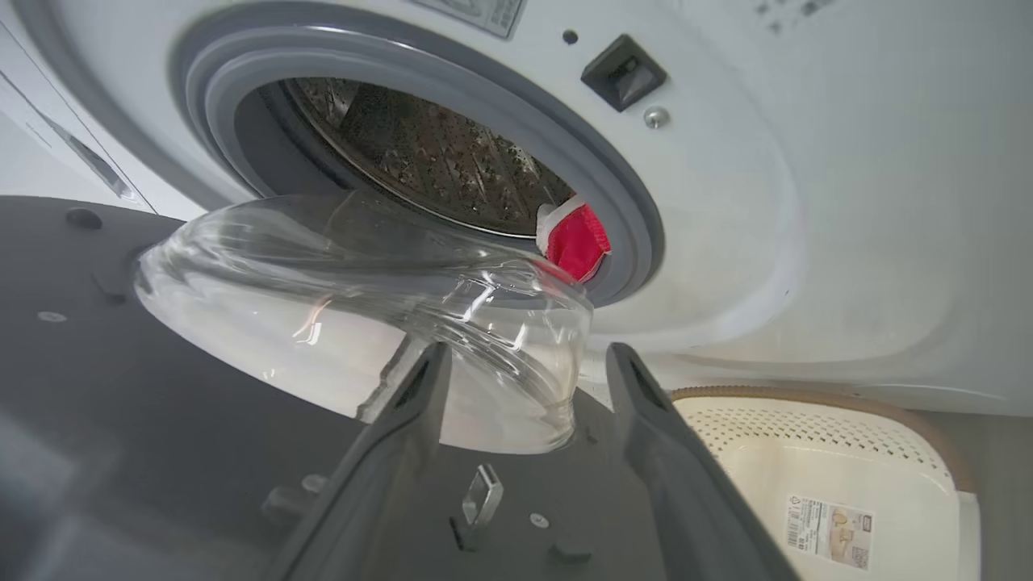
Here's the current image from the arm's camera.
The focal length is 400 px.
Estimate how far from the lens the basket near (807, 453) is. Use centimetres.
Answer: It's roughly 44.5 centimetres from the lens.
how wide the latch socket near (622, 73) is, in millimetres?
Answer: 23 millimetres
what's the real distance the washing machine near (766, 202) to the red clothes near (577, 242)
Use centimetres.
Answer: Roughly 19.1 centimetres in a straight line.
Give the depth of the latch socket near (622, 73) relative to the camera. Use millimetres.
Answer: It's 144 millimetres away.
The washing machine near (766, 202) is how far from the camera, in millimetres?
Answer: Estimated at 183 millimetres.
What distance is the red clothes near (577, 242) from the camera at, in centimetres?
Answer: That's 36.3 centimetres.
